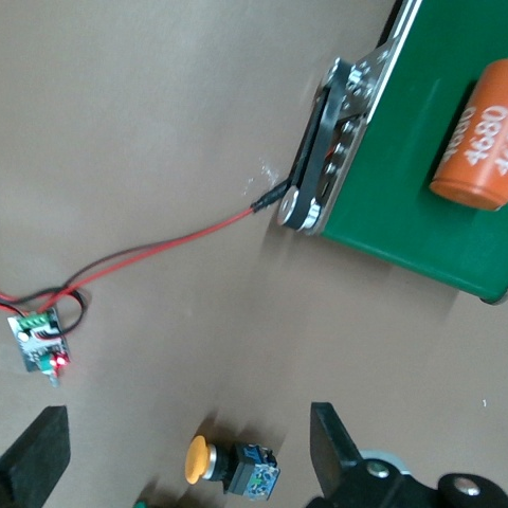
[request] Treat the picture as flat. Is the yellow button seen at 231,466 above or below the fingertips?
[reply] Below.
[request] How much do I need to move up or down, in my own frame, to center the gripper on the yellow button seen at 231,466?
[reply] Down: 5.3 inches.
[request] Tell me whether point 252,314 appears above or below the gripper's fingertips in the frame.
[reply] Above.
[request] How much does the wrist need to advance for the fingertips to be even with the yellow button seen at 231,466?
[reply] 7.1 inches.
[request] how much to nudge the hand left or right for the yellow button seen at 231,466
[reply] Right: 0.8 inches.
